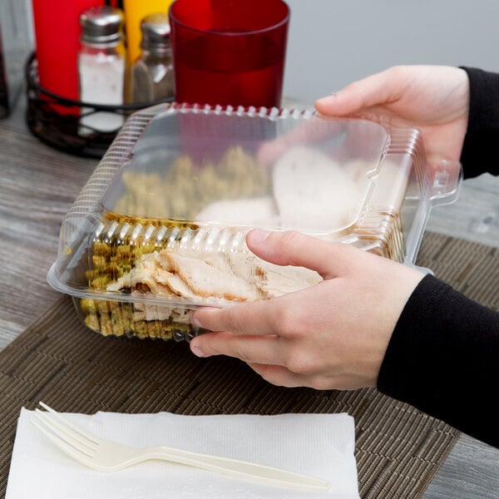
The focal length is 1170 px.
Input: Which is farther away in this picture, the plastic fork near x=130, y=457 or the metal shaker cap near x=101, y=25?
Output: The metal shaker cap.
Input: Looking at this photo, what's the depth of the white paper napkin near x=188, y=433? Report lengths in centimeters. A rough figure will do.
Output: 64cm.
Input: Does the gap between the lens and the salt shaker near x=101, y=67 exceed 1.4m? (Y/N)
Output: N.
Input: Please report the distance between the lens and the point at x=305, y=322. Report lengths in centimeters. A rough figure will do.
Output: 60cm.
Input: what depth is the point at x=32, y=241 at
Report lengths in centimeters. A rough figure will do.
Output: 81cm.
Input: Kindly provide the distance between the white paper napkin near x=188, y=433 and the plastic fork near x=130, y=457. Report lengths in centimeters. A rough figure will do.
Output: 4cm.
